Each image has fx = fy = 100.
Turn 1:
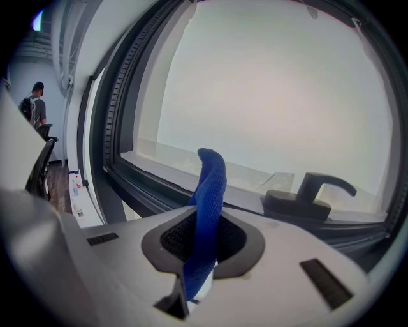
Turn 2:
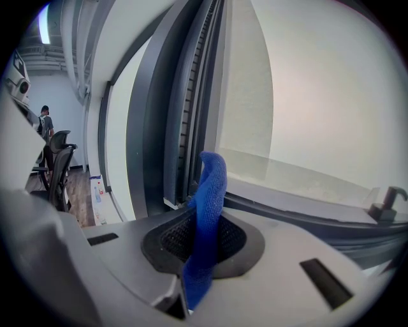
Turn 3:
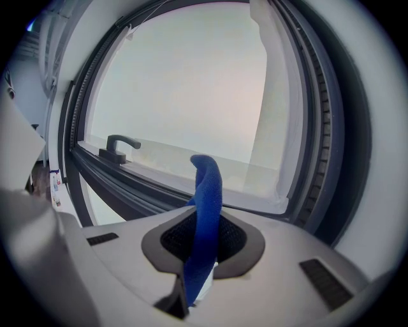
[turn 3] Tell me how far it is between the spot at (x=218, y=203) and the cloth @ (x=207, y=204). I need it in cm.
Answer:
1.1
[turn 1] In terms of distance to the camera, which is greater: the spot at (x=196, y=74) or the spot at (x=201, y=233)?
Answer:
spot at (x=196, y=74)
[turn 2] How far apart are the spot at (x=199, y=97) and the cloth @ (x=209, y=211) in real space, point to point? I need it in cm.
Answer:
13.3
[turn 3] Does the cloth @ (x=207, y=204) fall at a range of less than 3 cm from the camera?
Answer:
nope
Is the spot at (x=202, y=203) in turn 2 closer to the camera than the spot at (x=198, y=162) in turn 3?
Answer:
yep
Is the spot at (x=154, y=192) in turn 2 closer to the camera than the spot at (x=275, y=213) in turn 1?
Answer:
nope
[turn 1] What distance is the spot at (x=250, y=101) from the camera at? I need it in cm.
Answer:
13.1
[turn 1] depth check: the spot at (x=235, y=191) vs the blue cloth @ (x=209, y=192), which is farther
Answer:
spot at (x=235, y=191)
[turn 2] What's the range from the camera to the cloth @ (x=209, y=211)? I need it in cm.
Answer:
7.6
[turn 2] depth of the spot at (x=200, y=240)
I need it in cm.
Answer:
7.7
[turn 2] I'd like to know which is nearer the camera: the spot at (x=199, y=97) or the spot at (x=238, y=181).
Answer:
spot at (x=199, y=97)
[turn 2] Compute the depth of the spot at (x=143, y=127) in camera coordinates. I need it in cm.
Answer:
10.0
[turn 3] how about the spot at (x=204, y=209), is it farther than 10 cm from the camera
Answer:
nope
